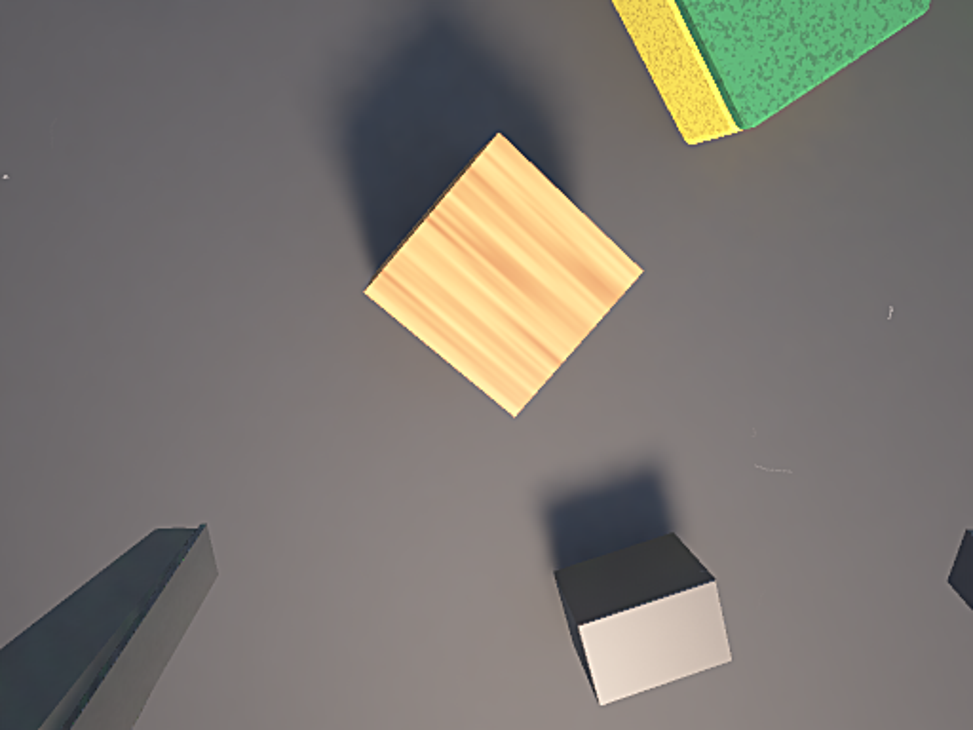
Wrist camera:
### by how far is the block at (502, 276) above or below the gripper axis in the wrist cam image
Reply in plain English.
Nudge it 12 mm up.

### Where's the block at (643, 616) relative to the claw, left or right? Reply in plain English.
right

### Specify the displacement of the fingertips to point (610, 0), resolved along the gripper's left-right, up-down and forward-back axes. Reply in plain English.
The fingertips need to go 22 mm right, 78 mm up and 157 mm forward.

